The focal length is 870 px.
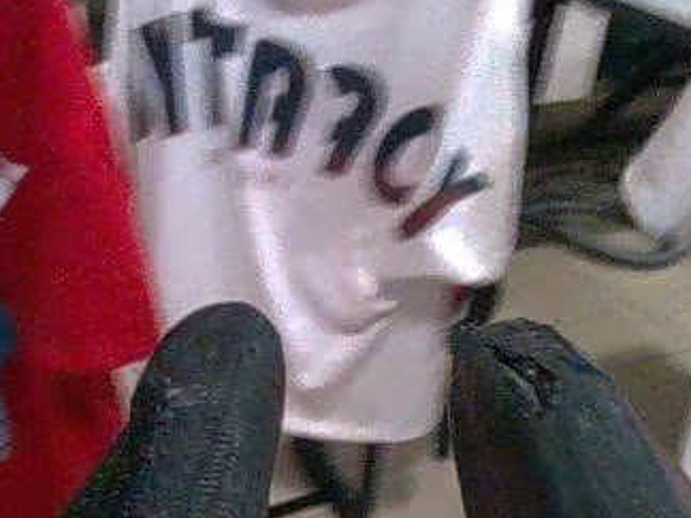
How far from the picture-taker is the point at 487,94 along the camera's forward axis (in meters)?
0.678

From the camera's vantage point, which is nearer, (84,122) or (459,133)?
(84,122)

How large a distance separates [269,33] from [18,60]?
0.247m

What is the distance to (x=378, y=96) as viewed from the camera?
713 mm

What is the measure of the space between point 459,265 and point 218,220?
23.1 centimetres

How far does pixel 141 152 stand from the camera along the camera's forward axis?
2.544 ft

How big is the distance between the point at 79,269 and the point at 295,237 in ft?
0.896

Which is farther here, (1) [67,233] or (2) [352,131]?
(2) [352,131]

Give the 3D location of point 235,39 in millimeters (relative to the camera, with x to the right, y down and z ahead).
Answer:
(-93, -183, 726)

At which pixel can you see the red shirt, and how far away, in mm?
[3,199], 566 mm

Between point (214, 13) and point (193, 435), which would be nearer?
point (193, 435)

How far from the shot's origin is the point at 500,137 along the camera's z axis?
694 mm

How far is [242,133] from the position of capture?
76.9cm

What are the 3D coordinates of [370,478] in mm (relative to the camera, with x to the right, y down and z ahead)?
(29, 273, 1065)

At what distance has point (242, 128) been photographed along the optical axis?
2.514 feet

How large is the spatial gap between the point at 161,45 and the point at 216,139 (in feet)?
0.308

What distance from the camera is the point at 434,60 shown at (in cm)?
68.1

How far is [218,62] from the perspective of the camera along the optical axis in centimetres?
73.9
